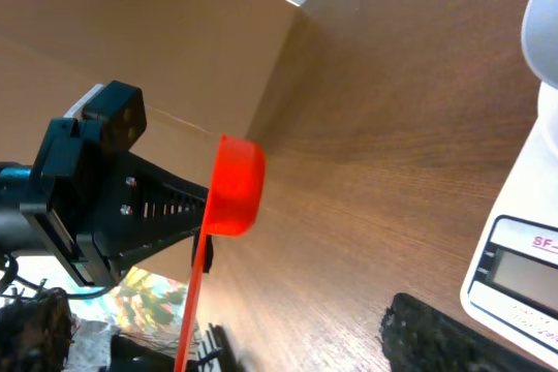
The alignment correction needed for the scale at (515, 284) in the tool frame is 15.1 cm right and 5.1 cm down.
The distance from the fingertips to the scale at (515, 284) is 17.4 cm.
